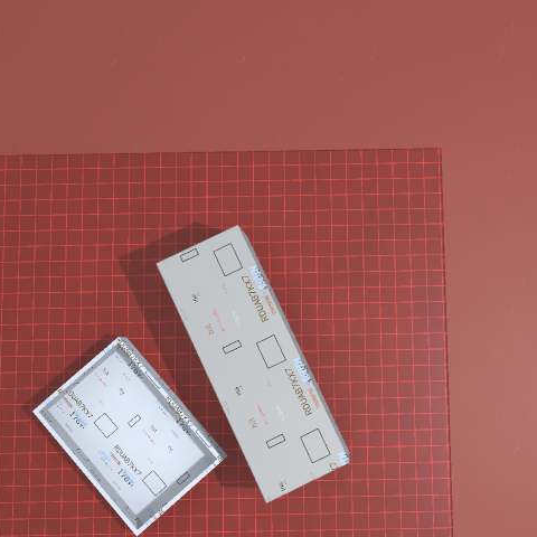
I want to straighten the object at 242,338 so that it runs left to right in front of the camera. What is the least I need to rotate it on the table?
65 degrees.
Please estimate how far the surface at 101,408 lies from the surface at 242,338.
198 millimetres.
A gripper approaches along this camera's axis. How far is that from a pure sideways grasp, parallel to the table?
82 degrees.
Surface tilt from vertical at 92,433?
90 degrees.
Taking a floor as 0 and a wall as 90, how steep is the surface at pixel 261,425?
0 degrees.
